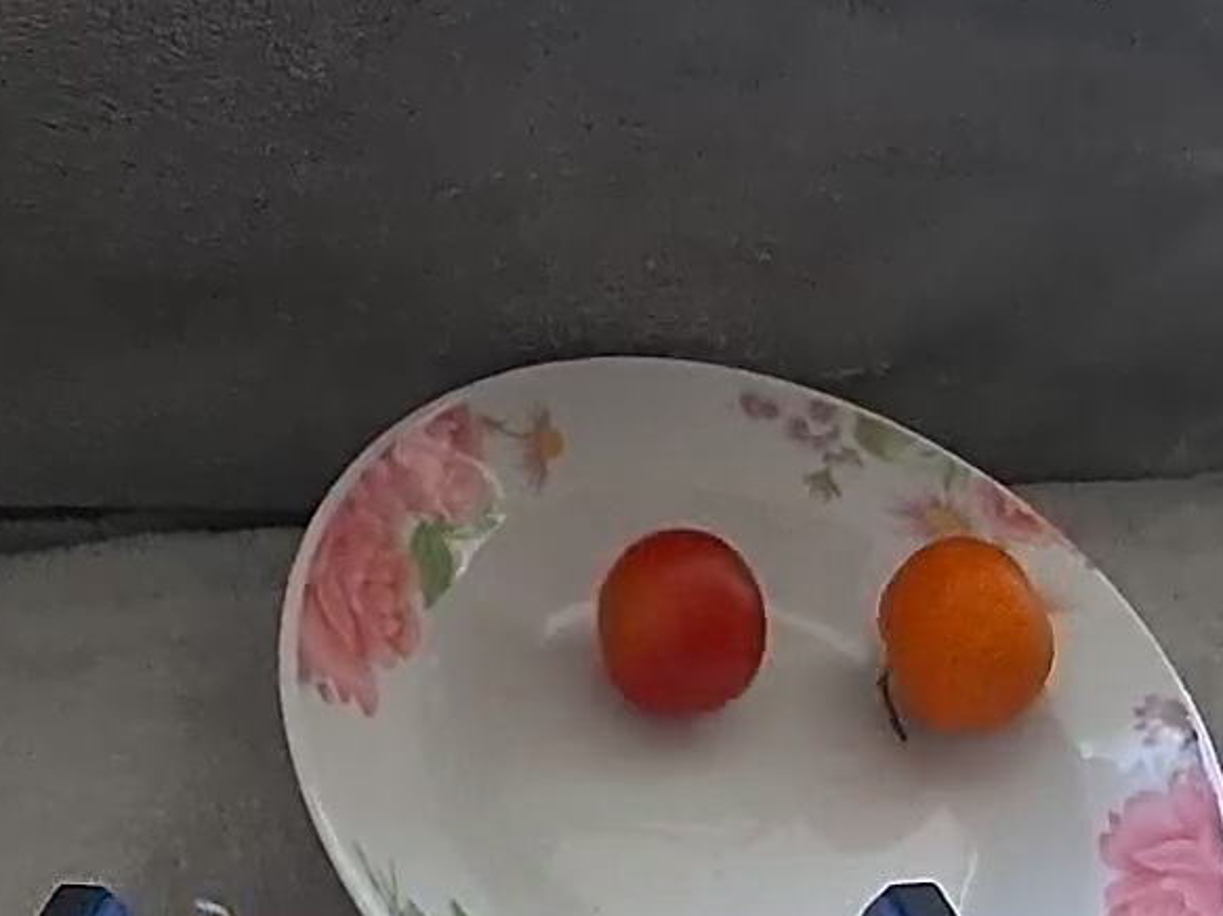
Quick check: width of the small red tomato at (x=681, y=618)?
Answer:
approx. 1.2 in
In this picture, how far from the camera is the orange at (x=961, y=618)?
Answer:
approx. 8.6 in
From where this photo was taken, how far away is the small red tomato at (x=681, y=618)?
Answer:
approx. 8.8 in
